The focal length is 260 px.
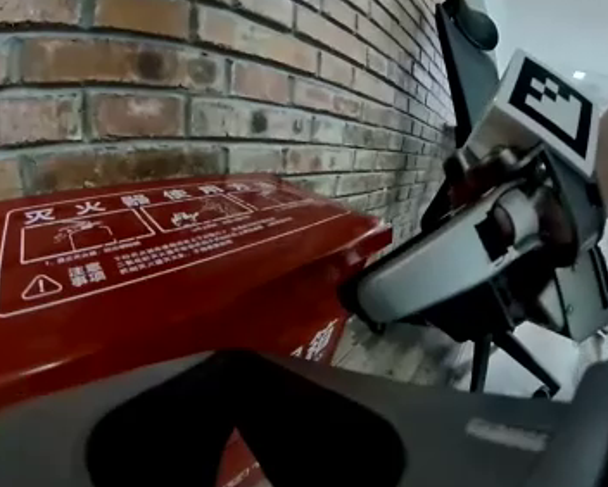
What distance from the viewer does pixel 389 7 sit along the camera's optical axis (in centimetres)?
53.8

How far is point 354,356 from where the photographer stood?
811mm

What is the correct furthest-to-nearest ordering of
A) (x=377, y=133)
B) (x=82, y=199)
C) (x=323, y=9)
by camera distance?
(x=377, y=133) > (x=323, y=9) > (x=82, y=199)

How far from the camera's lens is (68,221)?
11.6 cm

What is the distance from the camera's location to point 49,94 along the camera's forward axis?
0.143 meters

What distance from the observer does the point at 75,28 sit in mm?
135

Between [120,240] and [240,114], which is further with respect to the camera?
[240,114]

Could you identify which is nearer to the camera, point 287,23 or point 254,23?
point 254,23

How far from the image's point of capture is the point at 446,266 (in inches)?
5.24

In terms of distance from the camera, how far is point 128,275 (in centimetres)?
10.7

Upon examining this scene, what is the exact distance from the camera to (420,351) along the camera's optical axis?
0.879 metres

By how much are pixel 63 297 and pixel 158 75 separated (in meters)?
0.262

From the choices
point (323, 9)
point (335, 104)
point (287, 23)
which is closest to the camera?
point (287, 23)

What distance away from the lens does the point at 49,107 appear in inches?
5.83

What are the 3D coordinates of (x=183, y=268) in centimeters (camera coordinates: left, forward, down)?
(6.1, 12.3, 1.4)

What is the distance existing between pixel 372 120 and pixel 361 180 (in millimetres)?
152

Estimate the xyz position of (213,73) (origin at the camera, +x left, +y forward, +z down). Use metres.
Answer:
(0.102, 0.273, -0.215)

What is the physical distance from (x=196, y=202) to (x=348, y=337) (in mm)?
796

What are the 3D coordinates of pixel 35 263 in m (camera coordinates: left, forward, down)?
(0.134, 0.087, 0.013)

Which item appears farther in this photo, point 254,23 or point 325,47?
point 325,47

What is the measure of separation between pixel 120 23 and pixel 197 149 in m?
0.175

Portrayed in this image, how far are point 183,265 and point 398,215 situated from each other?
987 millimetres

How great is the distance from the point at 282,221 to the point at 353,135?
445mm
